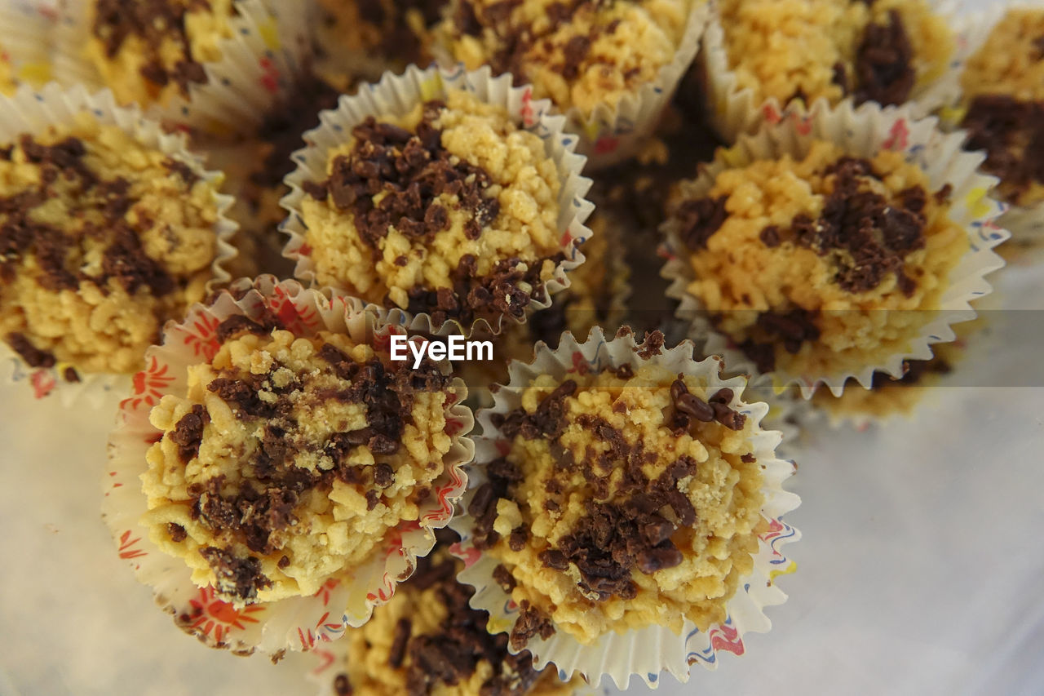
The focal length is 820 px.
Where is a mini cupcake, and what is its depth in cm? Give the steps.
Pixel: (282, 464)
Endpoints: (179, 624), (379, 323)
Size in pixels = sqrt((379 - 179)**2 + (624 - 323)**2) = 361 px
Actual size ~ 4.4 cm
Depth = focal length * actual size / size in pixels = 820 * 4.4 / 361 = 10.0 cm
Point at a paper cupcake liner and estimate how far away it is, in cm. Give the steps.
Pixel: (174, 574)
Endpoints: (224, 294), (297, 649)
Size in pixels = sqrt((297 - 224)**2 + (649 - 294)**2) = 362 px
Actual size ~ 4.7 cm
Depth = focal length * actual size / size in pixels = 820 * 4.7 / 362 = 10.6 cm
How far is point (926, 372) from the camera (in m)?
0.14
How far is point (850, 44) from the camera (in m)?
0.13
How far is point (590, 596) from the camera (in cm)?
10.1
